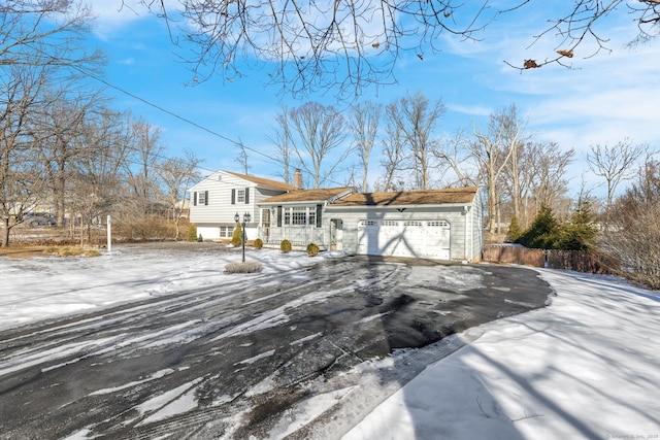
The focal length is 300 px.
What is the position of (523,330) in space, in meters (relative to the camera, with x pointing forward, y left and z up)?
(5.03, -3.23, -1.84)

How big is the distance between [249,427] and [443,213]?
1484 centimetres

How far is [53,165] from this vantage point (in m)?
15.5

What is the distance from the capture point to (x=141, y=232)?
25.8m

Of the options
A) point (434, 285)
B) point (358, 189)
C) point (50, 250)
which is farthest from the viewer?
point (358, 189)

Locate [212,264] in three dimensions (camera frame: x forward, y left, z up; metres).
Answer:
(12.80, 4.97, -1.88)

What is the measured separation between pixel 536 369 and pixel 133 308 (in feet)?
23.7

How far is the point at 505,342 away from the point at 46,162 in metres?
18.8

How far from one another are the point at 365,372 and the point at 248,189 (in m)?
20.8

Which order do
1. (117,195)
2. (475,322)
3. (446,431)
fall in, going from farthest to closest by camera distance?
(117,195) → (475,322) → (446,431)

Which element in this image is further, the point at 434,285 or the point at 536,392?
the point at 434,285

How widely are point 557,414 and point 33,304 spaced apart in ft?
30.3

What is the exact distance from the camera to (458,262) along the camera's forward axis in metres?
15.0

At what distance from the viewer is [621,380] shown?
10.7 feet

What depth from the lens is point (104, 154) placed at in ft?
58.3

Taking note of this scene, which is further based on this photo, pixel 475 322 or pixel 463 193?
pixel 463 193

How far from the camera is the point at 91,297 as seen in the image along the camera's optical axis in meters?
7.25

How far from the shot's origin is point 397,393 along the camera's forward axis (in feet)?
10.1

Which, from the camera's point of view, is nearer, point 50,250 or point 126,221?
point 50,250

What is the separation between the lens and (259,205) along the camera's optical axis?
72.8 feet

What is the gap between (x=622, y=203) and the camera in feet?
37.0

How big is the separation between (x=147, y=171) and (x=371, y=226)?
30220 mm

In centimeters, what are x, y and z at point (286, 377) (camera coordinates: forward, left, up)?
(345, 50, -181)
